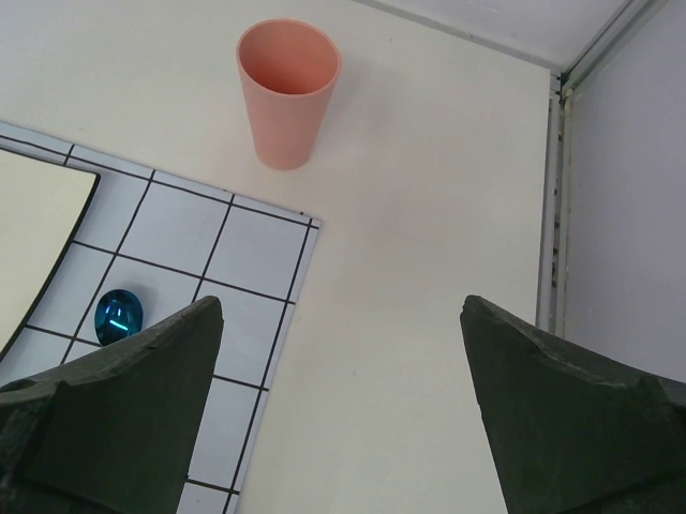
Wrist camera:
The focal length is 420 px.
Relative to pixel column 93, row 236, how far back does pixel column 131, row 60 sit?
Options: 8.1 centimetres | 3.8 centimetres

8.1 centimetres

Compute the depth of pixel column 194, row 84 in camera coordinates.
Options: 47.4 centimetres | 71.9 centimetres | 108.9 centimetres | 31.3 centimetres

47.4 centimetres

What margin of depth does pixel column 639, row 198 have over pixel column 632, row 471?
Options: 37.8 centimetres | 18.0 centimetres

37.8 centimetres

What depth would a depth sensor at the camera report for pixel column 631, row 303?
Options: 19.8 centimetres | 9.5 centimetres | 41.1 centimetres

41.1 centimetres

